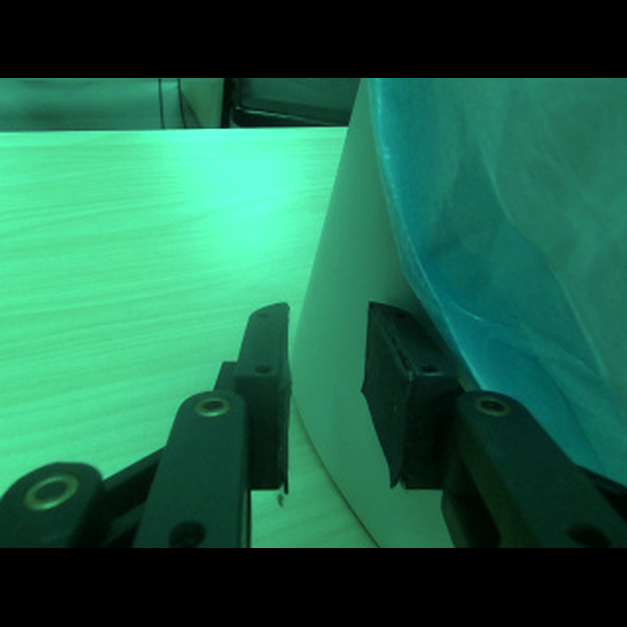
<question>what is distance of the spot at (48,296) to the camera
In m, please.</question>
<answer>0.203 m.</answer>
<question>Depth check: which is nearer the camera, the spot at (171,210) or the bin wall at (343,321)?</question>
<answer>The bin wall at (343,321).</answer>
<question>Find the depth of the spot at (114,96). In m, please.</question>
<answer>1.459 m.</answer>
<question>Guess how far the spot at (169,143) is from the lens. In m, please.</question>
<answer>0.317 m.</answer>
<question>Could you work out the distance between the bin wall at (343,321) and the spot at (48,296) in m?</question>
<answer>0.160 m.</answer>
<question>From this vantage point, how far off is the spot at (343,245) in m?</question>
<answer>0.113 m.</answer>
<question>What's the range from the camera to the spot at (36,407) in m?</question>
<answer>0.167 m.</answer>
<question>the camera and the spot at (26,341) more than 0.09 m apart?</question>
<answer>Yes.</answer>
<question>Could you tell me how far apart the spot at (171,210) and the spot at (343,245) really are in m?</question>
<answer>0.189 m.</answer>
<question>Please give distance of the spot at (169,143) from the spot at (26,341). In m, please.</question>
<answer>0.195 m.</answer>
